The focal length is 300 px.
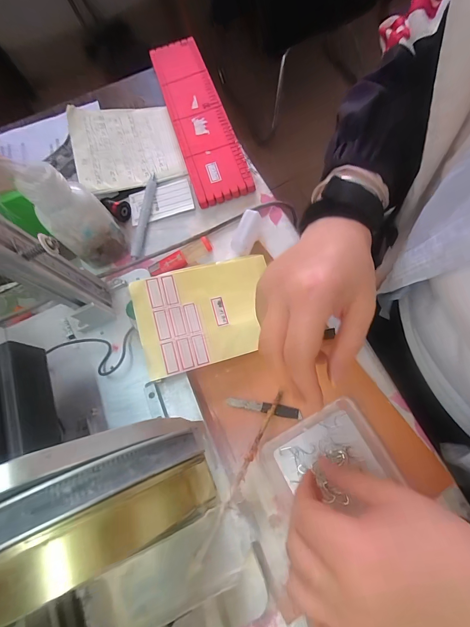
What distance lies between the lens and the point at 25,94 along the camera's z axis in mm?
1577

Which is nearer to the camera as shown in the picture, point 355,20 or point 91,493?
point 91,493

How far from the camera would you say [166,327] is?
32.4 centimetres

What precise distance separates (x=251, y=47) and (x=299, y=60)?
0.231 meters

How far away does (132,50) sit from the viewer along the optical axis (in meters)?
1.591

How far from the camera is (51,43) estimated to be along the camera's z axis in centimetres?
142.3

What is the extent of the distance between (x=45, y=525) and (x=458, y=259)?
10.14 inches

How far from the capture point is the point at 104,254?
0.401 m

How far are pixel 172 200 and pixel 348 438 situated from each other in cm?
37.1

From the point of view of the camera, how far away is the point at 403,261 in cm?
24.6

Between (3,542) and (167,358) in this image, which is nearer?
(3,542)

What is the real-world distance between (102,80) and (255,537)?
2231mm

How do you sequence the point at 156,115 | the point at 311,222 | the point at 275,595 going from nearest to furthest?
1. the point at 311,222
2. the point at 275,595
3. the point at 156,115

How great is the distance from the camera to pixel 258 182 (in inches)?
16.35

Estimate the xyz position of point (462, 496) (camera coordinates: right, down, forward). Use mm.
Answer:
(214, 168, 269)

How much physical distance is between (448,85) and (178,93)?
430 mm

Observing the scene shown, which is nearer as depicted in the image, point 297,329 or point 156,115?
point 297,329

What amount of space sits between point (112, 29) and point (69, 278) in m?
1.842

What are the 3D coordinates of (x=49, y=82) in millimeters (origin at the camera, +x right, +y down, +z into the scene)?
(-941, -1211, 1630)

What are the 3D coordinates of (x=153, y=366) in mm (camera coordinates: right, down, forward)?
(-77, 50, 315)

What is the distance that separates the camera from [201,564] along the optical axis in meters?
0.268

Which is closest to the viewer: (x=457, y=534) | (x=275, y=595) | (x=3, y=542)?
(x=3, y=542)

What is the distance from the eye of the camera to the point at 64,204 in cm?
33.7
